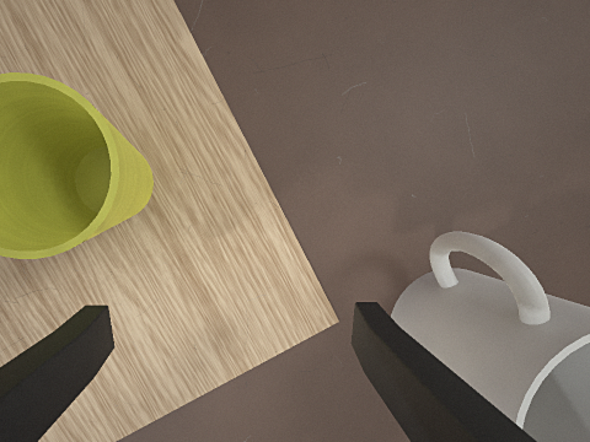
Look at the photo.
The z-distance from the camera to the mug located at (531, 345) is 12.9 centimetres.
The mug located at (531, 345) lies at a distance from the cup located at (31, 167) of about 23.5 centimetres.
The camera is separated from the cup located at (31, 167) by 14.1 centimetres.
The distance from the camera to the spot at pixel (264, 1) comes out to 19.1 centimetres.
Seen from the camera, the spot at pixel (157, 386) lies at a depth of 19.2 centimetres.
